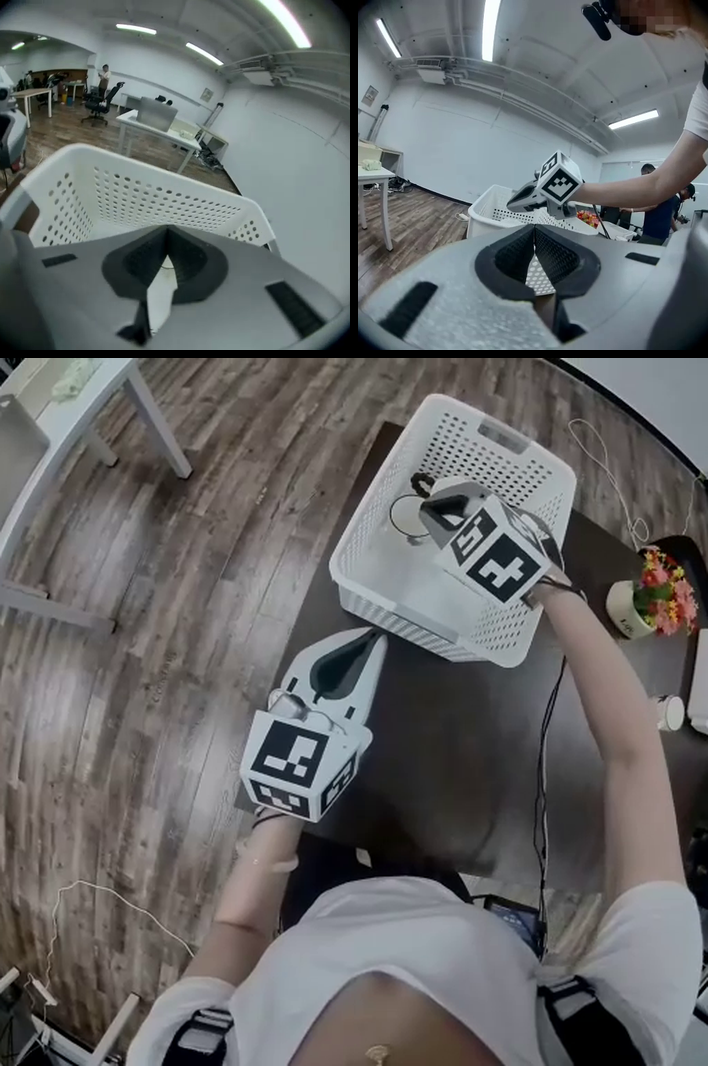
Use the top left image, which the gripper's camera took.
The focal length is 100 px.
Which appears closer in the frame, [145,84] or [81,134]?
[81,134]

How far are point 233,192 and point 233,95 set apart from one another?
147.28 inches

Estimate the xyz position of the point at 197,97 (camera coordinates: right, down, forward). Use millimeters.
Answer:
(1052, -3403, 3863)

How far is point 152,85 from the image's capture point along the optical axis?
132.21 inches

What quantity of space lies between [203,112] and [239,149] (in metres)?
2.770

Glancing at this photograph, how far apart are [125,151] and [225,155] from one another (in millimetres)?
2958

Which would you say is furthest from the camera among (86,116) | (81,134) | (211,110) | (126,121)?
(211,110)

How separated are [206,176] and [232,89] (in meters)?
4.154

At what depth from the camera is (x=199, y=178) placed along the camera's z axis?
215.6 centimetres

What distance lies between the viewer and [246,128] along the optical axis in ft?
8.403

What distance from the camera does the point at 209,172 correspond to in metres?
2.579

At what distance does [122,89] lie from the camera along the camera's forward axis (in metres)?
3.285

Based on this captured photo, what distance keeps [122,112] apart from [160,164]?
280.0cm

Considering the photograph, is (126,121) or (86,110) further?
(86,110)

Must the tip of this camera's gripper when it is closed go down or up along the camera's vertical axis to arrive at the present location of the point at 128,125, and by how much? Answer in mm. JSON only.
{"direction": "up", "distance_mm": 521}

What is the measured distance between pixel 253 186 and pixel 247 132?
1.551 meters

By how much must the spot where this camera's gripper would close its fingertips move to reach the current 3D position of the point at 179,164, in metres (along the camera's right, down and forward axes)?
(0.112, -0.280, 2.097)

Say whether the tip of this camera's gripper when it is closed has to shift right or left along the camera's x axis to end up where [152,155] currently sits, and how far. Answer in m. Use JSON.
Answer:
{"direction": "left", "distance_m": 0.427}

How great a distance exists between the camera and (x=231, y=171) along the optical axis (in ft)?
9.280

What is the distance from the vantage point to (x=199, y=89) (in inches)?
143.63

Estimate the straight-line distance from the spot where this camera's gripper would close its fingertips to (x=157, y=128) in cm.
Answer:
99.1

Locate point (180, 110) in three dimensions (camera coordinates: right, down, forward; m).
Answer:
(0.293, -2.912, 4.195)

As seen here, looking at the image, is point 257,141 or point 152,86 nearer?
point 257,141

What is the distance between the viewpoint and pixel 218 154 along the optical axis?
11.027ft

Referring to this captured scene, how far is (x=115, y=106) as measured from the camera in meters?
3.575

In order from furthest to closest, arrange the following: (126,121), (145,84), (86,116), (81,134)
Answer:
(145,84)
(86,116)
(81,134)
(126,121)

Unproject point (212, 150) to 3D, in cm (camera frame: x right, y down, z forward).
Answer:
(140.4, -89.0, 365.1)
